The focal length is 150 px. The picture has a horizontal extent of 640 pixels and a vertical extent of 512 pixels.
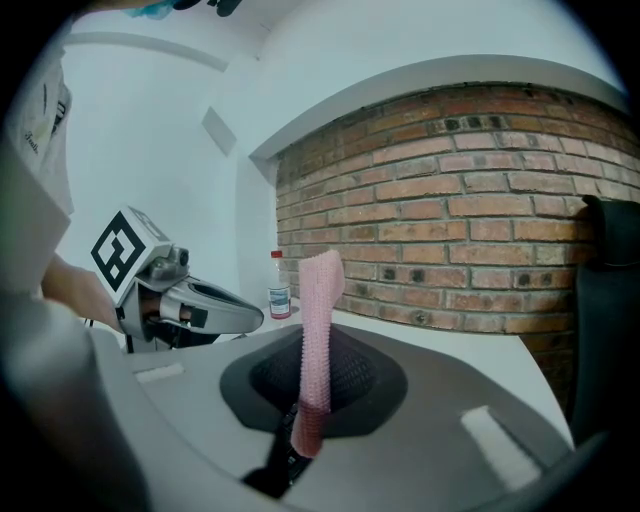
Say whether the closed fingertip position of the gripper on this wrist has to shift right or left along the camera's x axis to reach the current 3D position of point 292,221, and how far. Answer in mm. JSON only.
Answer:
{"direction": "left", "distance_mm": 113}

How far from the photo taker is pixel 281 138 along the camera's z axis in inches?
19.98

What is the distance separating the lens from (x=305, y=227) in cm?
59.7

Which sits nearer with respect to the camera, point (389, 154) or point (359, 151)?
point (389, 154)

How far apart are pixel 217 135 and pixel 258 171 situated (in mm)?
302

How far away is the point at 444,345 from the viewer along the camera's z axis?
0.257m

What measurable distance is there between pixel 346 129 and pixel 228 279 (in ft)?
2.631

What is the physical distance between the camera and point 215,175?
1.970 ft

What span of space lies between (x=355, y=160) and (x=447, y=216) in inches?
12.82

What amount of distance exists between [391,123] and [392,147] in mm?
89

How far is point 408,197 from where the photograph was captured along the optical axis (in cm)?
36.3

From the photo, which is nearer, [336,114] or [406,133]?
[406,133]

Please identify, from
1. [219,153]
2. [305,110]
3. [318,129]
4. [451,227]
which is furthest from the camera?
[219,153]

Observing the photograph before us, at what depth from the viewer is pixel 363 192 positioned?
443mm

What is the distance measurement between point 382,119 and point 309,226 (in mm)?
458

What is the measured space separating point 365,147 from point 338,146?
0.109 m

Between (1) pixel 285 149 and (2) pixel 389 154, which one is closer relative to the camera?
(2) pixel 389 154

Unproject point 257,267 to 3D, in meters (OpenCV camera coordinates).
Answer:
(-0.284, 0.076, 0.655)

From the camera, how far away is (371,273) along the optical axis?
1.445ft

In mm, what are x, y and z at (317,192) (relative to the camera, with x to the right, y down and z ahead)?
(-10, -223, 553)

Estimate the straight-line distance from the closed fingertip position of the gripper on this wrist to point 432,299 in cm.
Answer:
38.8

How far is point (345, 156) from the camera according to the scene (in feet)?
1.537

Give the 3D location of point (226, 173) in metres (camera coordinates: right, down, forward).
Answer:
(-0.457, -0.379, 0.622)

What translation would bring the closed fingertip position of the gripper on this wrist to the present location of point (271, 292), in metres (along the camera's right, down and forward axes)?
(-0.126, 0.061, 0.290)

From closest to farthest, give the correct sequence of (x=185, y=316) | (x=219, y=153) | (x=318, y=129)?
(x=185, y=316) < (x=318, y=129) < (x=219, y=153)

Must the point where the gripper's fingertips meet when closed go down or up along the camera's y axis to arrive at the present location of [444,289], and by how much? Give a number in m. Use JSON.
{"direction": "down", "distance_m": 0.046}

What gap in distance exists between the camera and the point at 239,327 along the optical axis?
0.440 feet
